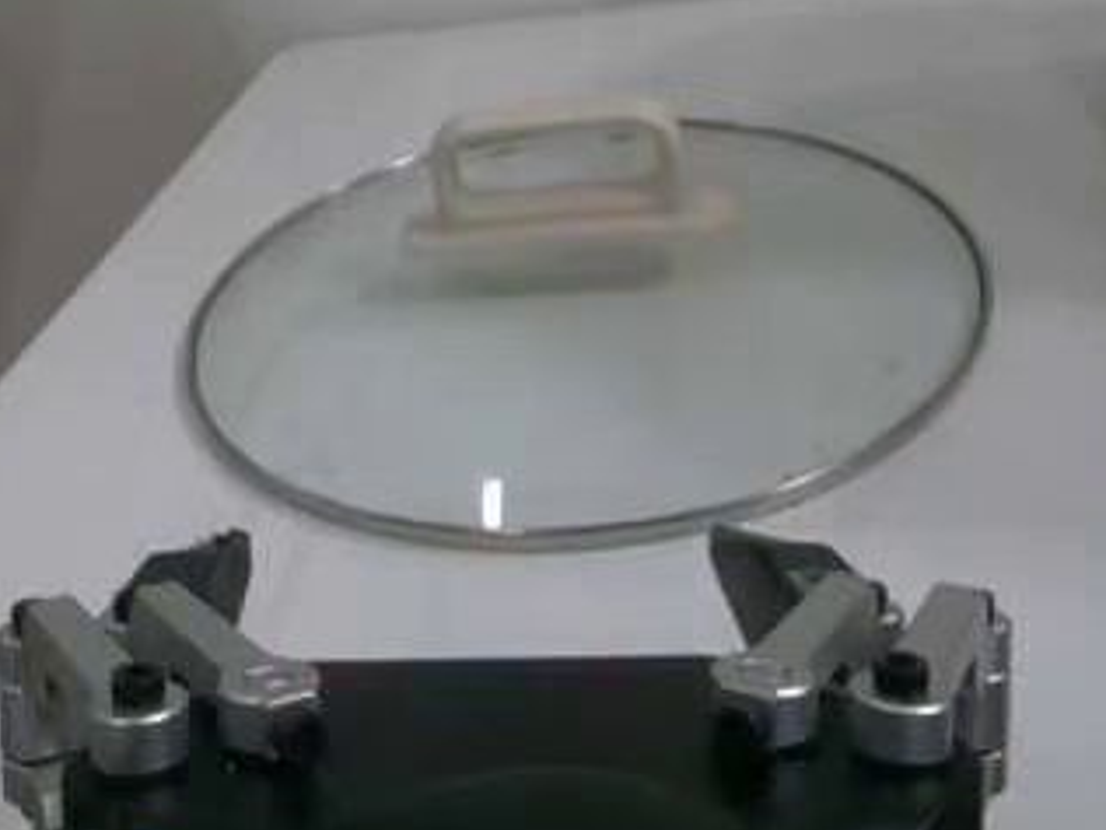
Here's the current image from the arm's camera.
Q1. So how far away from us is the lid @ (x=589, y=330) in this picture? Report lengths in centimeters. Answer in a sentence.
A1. Relative to the camera, the lid @ (x=589, y=330) sits at a depth of 39.3 centimeters.

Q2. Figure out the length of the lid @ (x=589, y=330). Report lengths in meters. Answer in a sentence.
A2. Lengthwise, the lid @ (x=589, y=330) comes in at around 0.276 meters.

